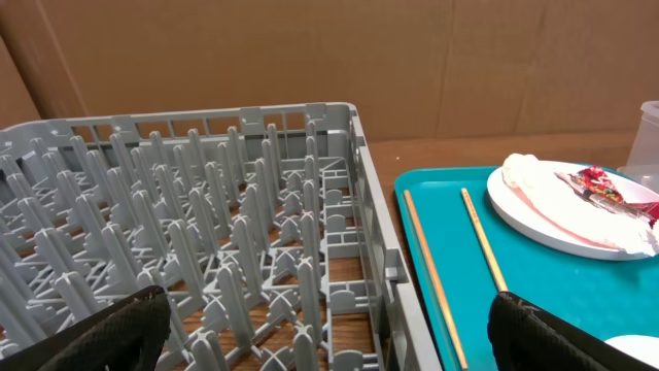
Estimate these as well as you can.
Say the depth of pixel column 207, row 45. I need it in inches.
21.3 in
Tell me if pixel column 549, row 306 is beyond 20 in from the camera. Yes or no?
No
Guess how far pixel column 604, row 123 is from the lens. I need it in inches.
23.6 in
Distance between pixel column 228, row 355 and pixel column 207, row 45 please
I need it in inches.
18.7 in
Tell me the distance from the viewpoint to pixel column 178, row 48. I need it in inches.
21.4 in
